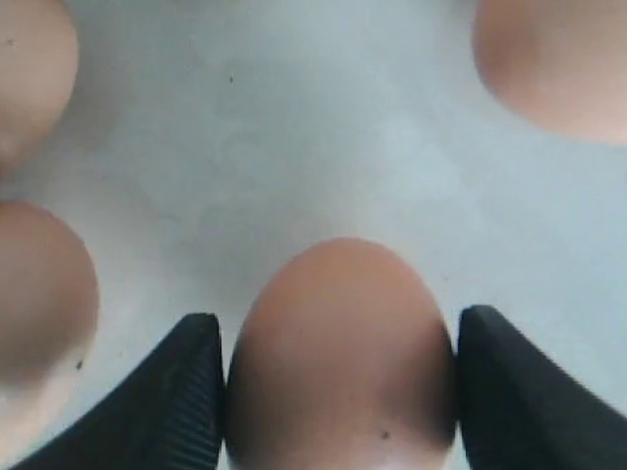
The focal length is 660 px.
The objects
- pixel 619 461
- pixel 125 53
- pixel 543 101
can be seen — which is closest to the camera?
pixel 619 461

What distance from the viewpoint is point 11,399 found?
10.9cm

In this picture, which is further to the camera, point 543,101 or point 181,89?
point 181,89

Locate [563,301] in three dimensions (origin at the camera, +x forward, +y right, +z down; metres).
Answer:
(0.152, 0.057, 0.015)

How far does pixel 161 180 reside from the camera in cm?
14.4

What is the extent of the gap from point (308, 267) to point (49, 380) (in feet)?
0.150

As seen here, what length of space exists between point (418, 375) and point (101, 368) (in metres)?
0.081

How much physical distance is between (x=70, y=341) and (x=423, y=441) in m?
0.060

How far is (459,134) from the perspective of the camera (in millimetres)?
142

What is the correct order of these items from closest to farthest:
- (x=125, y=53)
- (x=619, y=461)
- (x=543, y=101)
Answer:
(x=619, y=461), (x=543, y=101), (x=125, y=53)

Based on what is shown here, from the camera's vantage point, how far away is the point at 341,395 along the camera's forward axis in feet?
0.337

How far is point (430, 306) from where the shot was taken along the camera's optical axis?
0.115m

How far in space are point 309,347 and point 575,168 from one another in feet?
0.252

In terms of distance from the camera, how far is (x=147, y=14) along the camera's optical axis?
13.6 centimetres

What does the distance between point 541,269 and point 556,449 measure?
0.079 meters

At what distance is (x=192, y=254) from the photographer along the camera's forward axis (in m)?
0.148

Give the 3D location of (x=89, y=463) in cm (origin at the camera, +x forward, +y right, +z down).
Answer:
(7.6, -2.4, 2.5)

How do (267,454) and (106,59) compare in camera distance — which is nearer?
(267,454)

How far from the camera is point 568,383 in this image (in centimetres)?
9.0

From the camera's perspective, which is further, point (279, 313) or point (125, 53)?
point (125, 53)

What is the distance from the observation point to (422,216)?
0.480 feet

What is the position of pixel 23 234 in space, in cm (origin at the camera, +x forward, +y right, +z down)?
(11.6, -4.9, 0.0)

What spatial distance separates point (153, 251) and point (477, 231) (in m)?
0.072
